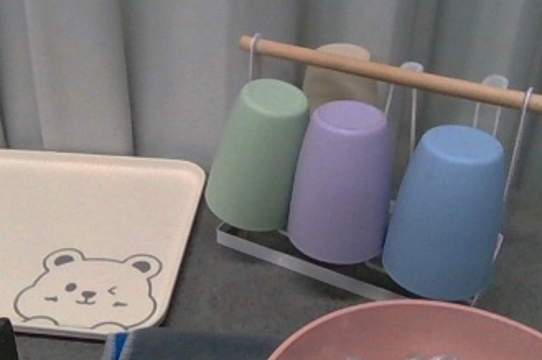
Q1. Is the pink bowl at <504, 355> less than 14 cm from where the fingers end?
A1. no

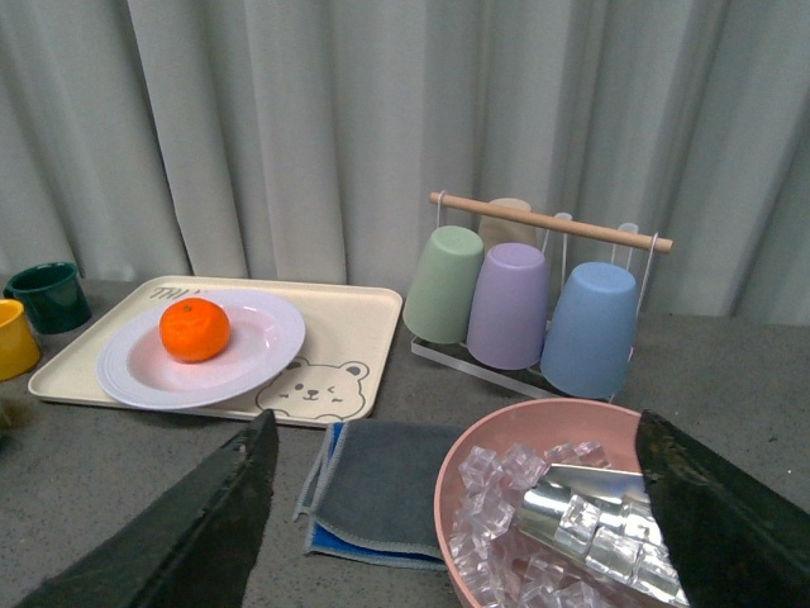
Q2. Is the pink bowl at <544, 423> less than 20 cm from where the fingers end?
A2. no

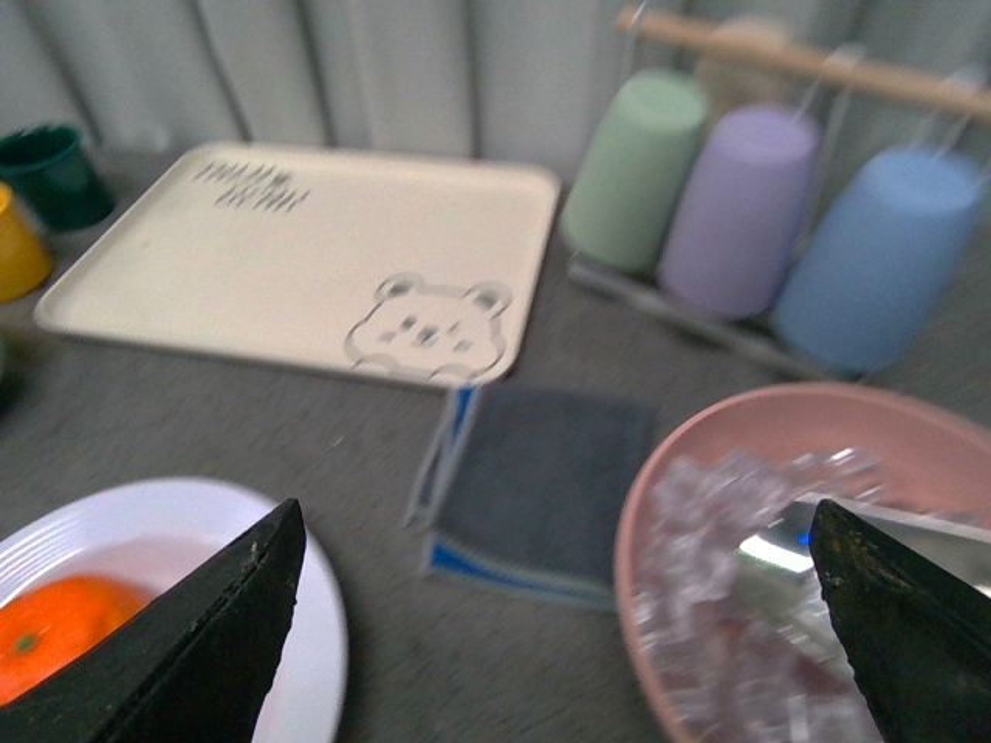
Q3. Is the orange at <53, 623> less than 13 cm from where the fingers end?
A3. no

